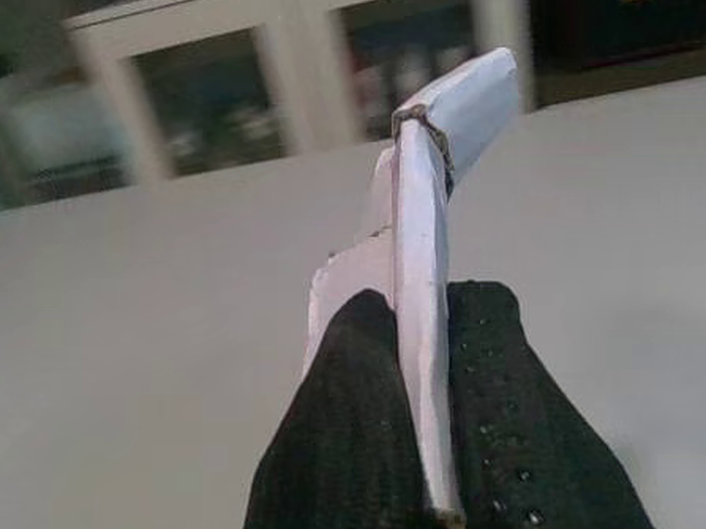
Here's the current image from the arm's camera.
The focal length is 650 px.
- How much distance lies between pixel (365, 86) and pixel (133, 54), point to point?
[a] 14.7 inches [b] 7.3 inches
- a
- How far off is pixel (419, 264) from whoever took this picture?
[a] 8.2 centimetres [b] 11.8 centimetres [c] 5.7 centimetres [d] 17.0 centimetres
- a
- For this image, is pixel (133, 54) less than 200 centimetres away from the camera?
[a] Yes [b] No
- a
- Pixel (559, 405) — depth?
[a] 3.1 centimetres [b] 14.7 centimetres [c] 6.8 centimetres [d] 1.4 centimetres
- c
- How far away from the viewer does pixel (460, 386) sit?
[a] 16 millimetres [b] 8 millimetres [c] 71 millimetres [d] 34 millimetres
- c
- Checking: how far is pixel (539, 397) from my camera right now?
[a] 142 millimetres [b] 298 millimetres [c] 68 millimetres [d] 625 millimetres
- c
